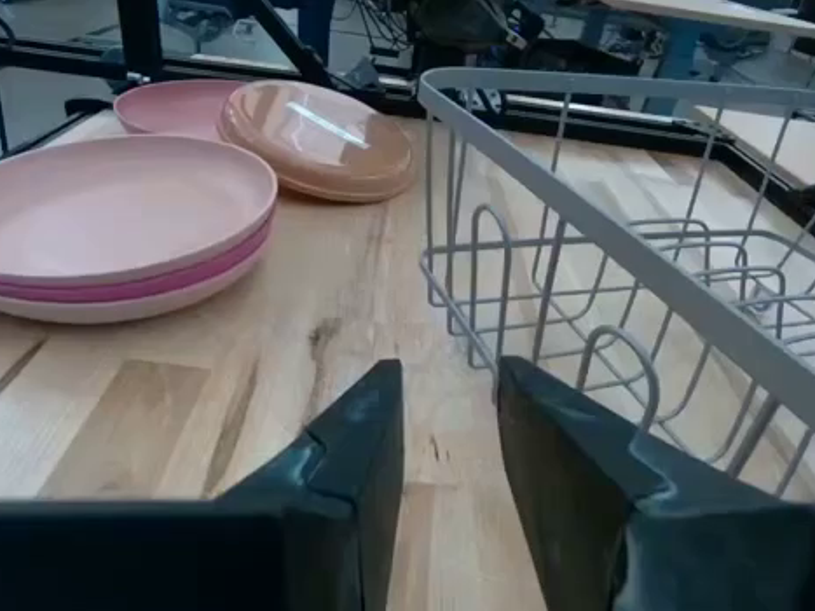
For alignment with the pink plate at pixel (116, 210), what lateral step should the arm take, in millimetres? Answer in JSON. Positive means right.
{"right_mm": -197}
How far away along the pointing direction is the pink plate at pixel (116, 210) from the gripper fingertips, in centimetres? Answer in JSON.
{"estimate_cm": 28}
